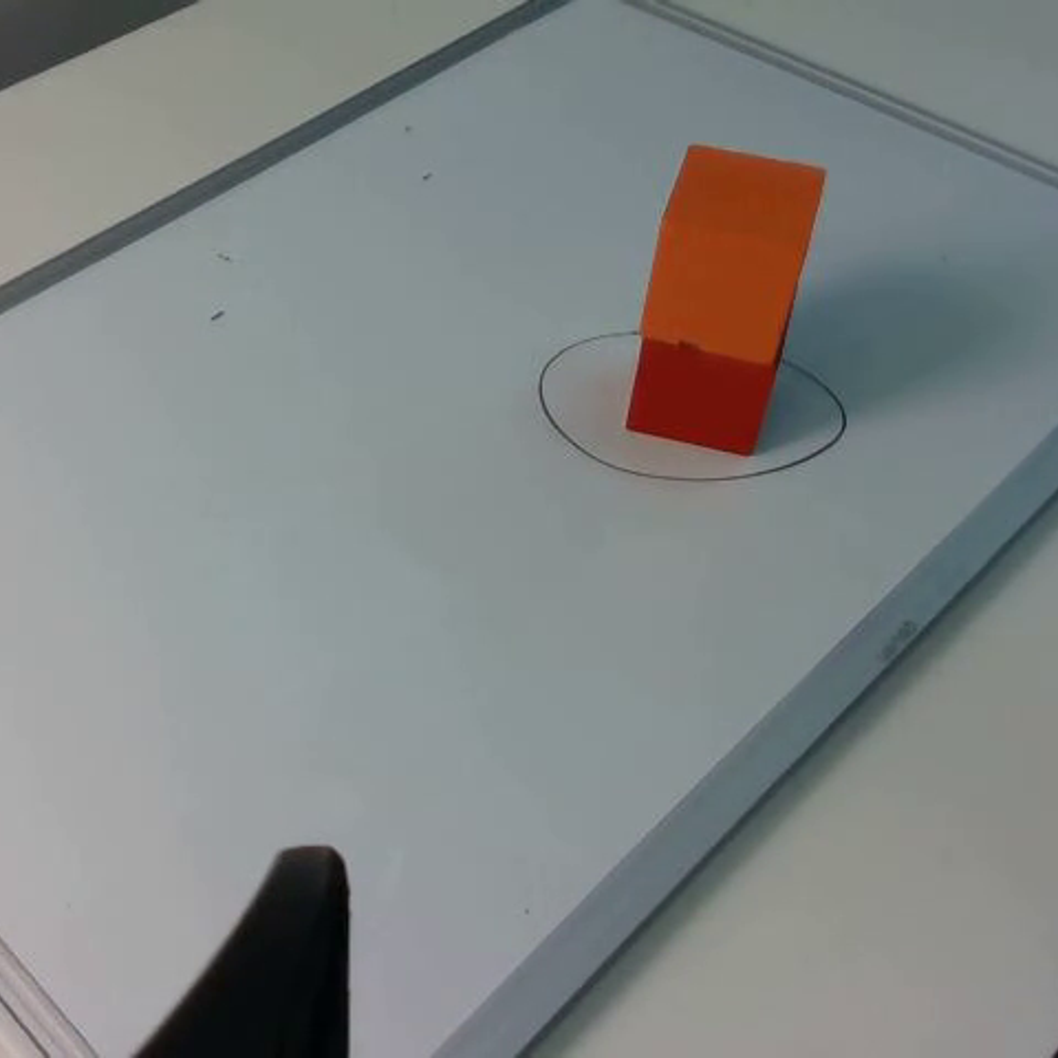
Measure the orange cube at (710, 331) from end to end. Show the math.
Physical span ≈ 11.0 cm
Edges: (683, 442), (755, 155)
Apparent span = √((755 - 683)² + (442 - 155)²) = 296 px
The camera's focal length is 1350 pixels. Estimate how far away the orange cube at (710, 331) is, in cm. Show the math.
Depth = focal length · physical span / apparent span = 1350 · 11.0 / 296 = 50.2 cm
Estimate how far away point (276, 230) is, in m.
0.64
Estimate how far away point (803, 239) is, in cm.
45.6
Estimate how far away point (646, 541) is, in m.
0.50
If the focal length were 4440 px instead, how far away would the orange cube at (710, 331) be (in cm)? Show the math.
Depth = focal length · physical span / apparent span = 4440 · 11.0 / 296 = 165.0 cm
